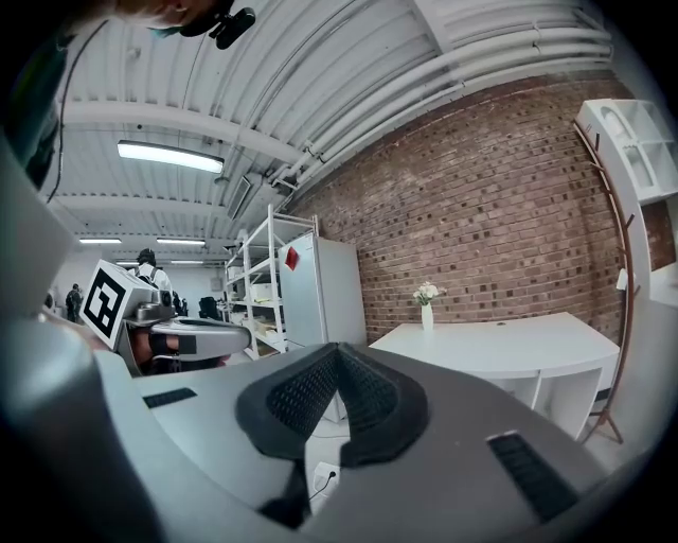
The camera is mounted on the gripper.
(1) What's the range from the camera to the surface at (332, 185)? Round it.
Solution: Depth: 1.9 m.
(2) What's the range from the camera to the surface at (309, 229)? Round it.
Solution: Depth: 2.0 m.
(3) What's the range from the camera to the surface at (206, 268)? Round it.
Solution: Depth: 5.1 m.
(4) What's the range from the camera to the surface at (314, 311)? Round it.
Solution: Depth: 1.1 m.
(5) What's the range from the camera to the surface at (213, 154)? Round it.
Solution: Depth: 1.5 m.
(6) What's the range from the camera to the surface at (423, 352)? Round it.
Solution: Depth: 0.7 m.
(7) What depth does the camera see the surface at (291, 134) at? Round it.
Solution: 1.6 m or so.
